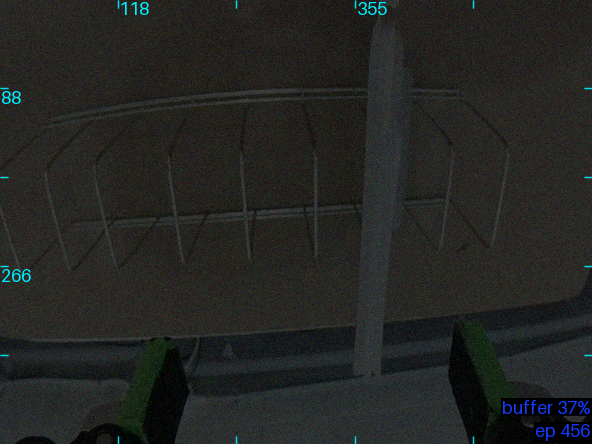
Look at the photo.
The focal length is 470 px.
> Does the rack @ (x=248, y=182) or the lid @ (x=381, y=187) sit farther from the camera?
the rack
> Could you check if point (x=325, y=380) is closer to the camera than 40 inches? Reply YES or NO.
NO
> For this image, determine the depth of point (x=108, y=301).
15.5 inches
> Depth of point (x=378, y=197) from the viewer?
7.5 inches
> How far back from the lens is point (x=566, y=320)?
63.0 inches
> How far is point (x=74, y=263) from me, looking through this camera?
14.8 inches
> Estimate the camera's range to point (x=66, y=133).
12.9 inches
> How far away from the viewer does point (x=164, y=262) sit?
14.8 inches
